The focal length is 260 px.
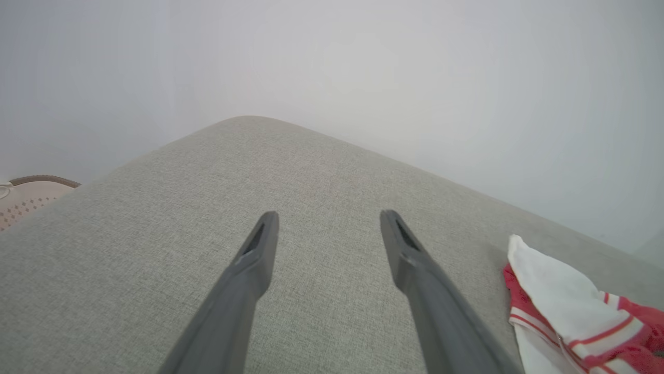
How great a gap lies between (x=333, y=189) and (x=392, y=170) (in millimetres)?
141

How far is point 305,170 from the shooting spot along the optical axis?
14.37 inches

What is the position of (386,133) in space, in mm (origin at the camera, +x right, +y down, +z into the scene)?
(134, -114, 613)

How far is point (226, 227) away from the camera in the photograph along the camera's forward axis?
252 millimetres

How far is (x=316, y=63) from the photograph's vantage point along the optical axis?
0.579 metres

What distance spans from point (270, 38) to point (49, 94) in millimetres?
478

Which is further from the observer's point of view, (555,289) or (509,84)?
(509,84)

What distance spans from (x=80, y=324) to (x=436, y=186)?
434 mm

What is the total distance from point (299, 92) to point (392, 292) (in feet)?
1.713

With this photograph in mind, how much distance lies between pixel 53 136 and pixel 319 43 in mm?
623

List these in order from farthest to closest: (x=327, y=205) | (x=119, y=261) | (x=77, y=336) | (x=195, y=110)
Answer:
1. (x=195, y=110)
2. (x=327, y=205)
3. (x=119, y=261)
4. (x=77, y=336)

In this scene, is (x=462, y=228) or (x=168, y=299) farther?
(x=462, y=228)

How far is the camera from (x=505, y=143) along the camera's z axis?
1.838 ft

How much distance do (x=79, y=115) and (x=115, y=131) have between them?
9.9 cm

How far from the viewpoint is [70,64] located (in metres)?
0.511

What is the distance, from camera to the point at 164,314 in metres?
0.183

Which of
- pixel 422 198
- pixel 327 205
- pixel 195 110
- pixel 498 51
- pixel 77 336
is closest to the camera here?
pixel 77 336

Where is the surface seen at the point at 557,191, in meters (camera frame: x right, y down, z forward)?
(0.532, 0.024, 0.580)

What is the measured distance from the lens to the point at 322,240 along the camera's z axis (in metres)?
0.261

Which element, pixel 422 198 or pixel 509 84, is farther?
pixel 509 84

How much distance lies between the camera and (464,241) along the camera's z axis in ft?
1.000

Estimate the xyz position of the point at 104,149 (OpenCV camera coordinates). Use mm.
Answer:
(-600, -86, 660)

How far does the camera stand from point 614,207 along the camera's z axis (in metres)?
0.565
